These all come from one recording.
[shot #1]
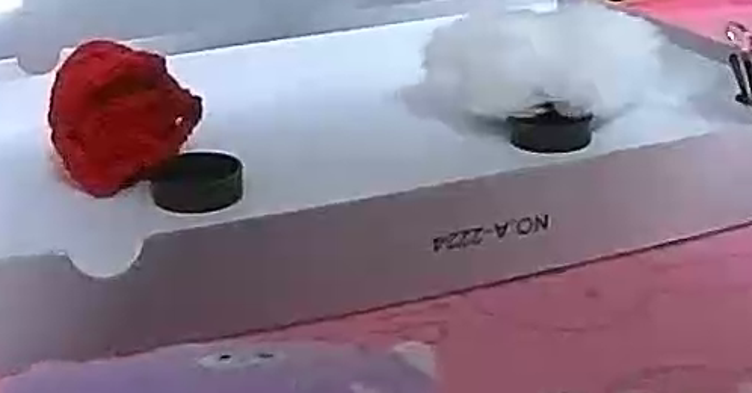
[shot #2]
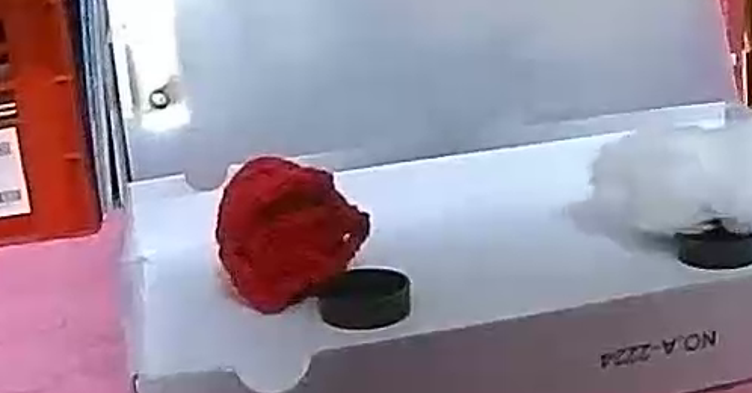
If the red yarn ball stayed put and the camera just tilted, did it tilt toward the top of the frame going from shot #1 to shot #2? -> yes
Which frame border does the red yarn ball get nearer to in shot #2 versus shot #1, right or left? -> right
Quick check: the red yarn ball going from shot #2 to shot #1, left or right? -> left
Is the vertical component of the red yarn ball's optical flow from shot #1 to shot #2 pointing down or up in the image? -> down
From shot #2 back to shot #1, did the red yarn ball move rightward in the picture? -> no
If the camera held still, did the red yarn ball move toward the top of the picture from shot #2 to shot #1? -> yes
